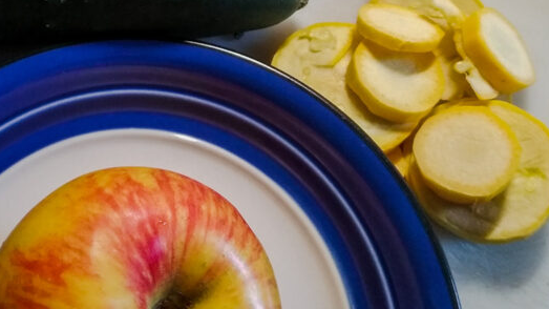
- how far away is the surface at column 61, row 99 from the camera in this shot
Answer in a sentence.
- The distance between the lens and the surface at column 61, row 99 is 33.6 centimeters.
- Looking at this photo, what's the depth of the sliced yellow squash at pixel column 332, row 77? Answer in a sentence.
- In camera coordinates, the sliced yellow squash at pixel column 332, row 77 has a depth of 35.0 centimeters.
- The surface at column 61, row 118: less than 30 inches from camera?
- yes
